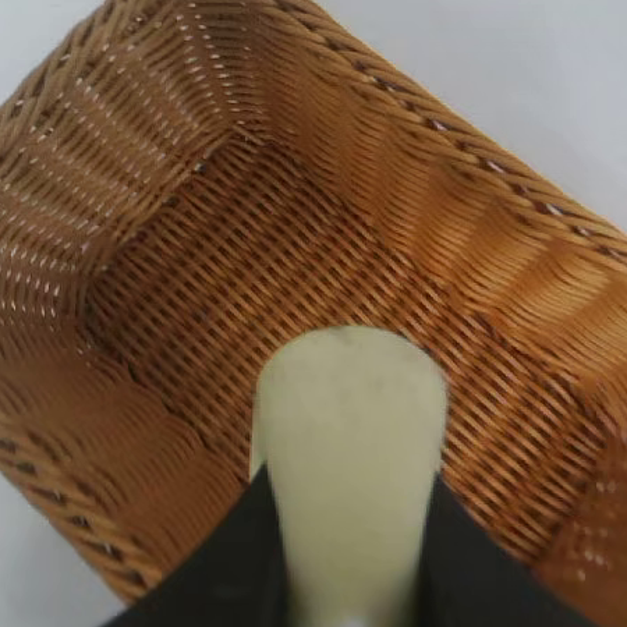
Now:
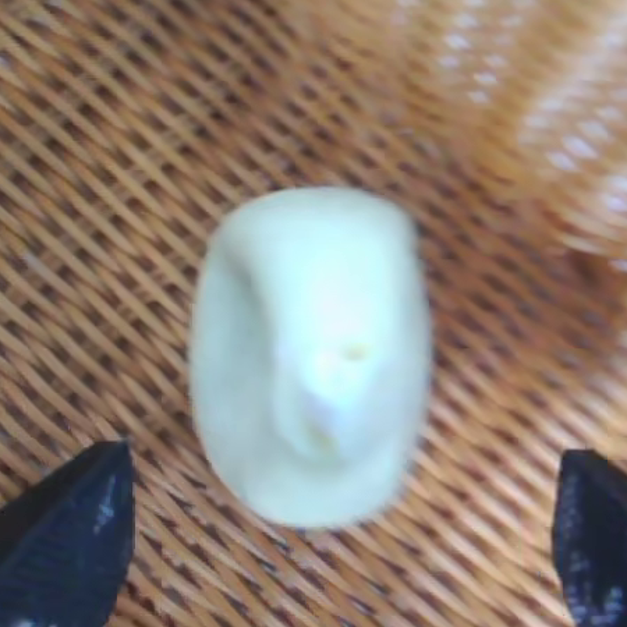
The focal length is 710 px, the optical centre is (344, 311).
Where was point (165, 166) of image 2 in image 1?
[265, 266]
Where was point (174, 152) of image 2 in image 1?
[270, 259]
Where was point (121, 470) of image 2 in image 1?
on the gripper
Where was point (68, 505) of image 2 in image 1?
on the gripper
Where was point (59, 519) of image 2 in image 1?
on the gripper
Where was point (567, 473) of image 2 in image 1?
on the gripper
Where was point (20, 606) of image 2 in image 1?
on the gripper
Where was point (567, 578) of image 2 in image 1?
on the gripper
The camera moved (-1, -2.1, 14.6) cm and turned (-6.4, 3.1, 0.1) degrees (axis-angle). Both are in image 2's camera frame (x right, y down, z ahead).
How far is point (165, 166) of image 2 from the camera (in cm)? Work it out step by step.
Same point in image 1: (265, 266)
Lens distortion: small
Corrected for the turn = (265, 266) rotated by (6.4, -3.1, -0.1) degrees = (224, 185)
Shift in x = 224 - 165 = 59 px
Pixels from centre = 224 - 344 = -120 px
Depth = (focal length * move right - pixels from centre * move ahead) / shift = (710 * (-1) - (-120) * 14.6) / 59 = (-710 - (-1752)) / 59 = 1042 / 59 = 17.7 cm
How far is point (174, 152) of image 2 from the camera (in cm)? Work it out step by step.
Same point in image 1: (270, 259)
Lens distortion: small
Corrected for the turn = (270, 259) rotated by (6.4, -3.1, -0.1) degrees = (229, 178)
Shift in x = 229 - 174 = 55 px
Pixels from centre = 229 - 344 = -115 px
Depth = (focal length * move right - pixels from centre * move ahead) / shift = (710 * (-1) - (-115) * 14.6) / 55 = (-710 - (-1679)) / 55 = 969 / 55 = 17.6 cm
